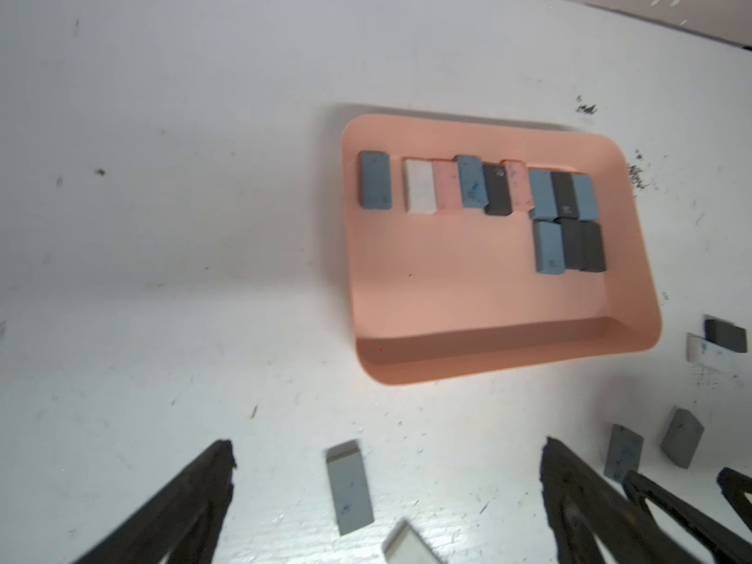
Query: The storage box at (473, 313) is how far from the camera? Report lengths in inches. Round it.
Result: Approx. 11 inches
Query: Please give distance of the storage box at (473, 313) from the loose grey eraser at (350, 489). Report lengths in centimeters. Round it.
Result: Approx. 16 centimeters
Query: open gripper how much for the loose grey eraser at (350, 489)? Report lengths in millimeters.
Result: Approx. 25 millimeters
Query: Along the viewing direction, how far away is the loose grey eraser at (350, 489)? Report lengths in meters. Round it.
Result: Approx. 0.22 meters
